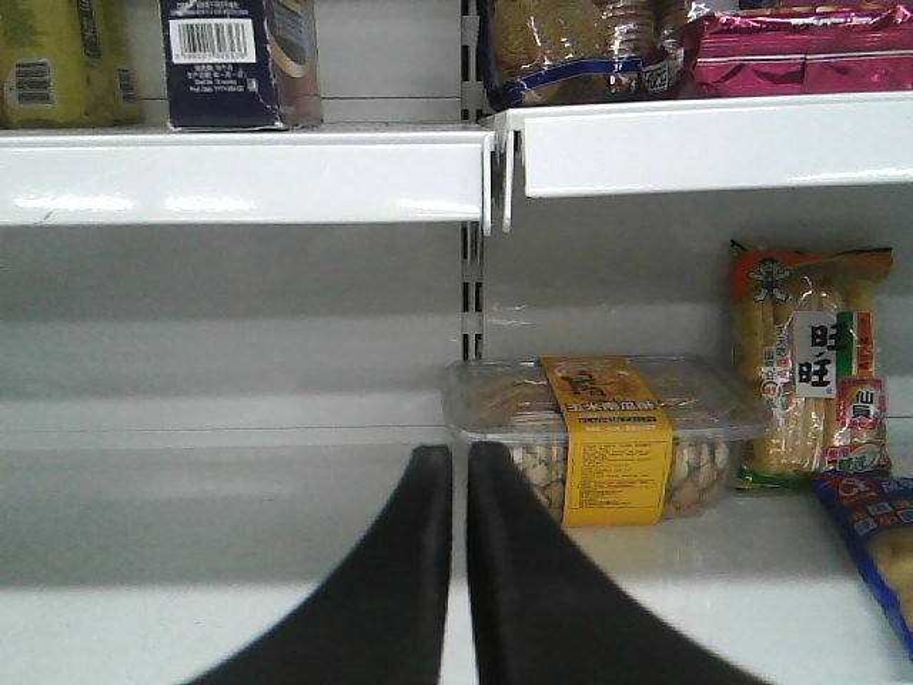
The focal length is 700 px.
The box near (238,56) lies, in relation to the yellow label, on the left side of it in the image.
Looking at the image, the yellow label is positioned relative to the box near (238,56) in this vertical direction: down.
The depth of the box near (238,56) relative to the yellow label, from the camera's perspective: closer.
